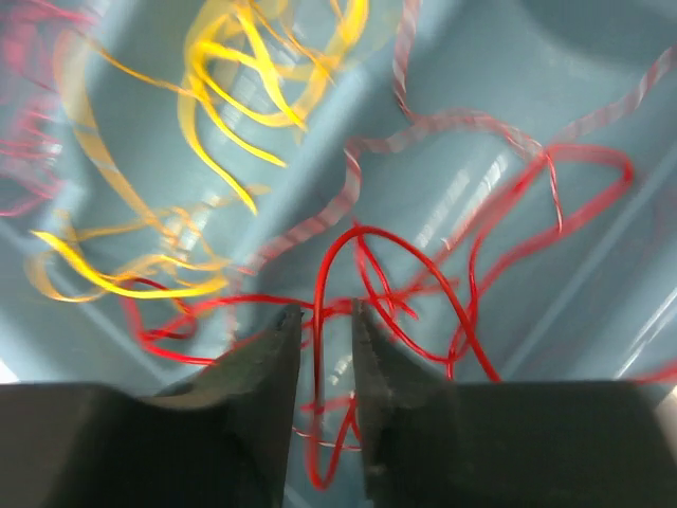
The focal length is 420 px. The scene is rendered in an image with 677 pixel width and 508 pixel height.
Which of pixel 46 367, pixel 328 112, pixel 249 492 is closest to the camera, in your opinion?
pixel 249 492

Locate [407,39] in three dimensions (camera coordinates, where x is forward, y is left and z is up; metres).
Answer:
(0.164, -0.027, 0.086)

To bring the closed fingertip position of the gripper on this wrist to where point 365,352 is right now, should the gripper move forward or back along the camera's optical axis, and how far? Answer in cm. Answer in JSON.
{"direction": "back", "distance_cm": 5.2}

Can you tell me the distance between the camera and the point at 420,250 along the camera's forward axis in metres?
0.215

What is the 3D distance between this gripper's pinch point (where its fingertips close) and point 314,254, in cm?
5.4

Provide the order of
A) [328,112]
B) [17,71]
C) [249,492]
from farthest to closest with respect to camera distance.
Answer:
1. [17,71]
2. [328,112]
3. [249,492]

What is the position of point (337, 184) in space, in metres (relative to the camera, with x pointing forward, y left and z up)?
(0.176, 0.001, 0.030)

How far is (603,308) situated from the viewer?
0.424ft

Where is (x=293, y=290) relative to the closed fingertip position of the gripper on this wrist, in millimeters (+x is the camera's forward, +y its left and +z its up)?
(51, 17, 3)

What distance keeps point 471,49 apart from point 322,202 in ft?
0.333

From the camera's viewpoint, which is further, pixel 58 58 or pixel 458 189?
pixel 58 58

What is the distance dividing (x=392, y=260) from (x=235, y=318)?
8.4 centimetres

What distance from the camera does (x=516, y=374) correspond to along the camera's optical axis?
15.3 cm

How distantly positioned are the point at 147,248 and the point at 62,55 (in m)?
0.145

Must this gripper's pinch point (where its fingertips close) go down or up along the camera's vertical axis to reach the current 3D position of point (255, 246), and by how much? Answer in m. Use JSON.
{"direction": "up", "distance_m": 0.024}

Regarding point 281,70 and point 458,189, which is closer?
point 458,189

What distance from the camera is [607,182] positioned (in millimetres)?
174

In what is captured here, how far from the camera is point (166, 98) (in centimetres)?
22.7

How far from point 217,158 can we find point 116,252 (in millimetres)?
81

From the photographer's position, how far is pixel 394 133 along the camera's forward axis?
0.186 metres

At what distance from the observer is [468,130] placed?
0.207 m

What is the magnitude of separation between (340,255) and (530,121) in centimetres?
11.4

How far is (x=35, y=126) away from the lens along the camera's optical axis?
27.5 cm

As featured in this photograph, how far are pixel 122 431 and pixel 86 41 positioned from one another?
0.213m

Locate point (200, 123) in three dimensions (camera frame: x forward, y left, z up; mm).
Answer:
(241, 81, 77)

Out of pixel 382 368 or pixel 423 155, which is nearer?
pixel 382 368

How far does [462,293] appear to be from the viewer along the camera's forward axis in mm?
206
